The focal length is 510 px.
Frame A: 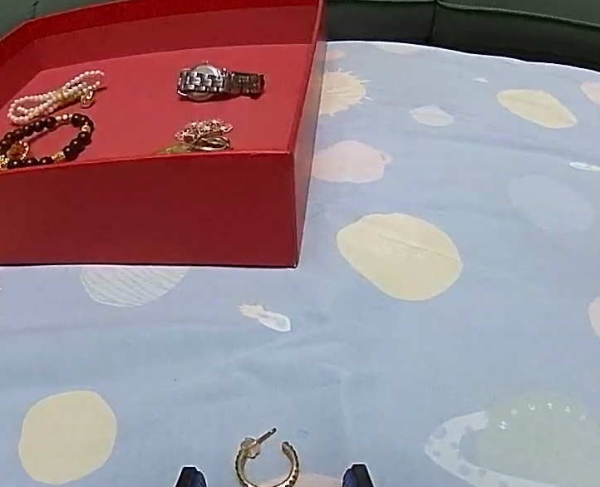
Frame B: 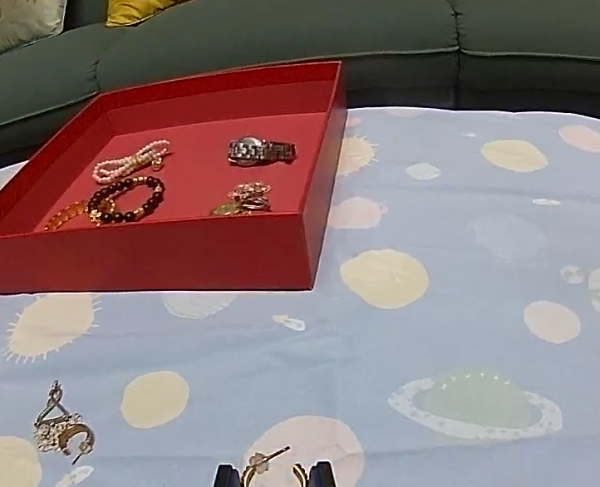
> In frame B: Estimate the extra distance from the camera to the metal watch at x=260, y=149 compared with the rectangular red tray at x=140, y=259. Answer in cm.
11.1 centimeters
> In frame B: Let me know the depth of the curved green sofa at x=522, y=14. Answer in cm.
83.4 centimeters
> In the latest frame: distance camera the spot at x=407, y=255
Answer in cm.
28.1 centimeters
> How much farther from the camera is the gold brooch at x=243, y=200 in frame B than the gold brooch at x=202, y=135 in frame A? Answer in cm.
7.6 centimeters
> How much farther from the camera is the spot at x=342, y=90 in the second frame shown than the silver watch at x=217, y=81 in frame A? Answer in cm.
12.4 centimeters
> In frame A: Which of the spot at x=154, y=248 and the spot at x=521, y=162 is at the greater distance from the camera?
the spot at x=521, y=162
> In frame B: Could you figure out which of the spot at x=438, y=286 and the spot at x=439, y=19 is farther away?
the spot at x=439, y=19
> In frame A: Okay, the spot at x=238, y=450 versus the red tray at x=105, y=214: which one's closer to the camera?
the spot at x=238, y=450
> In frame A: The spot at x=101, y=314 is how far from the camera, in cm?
17.4 centimeters
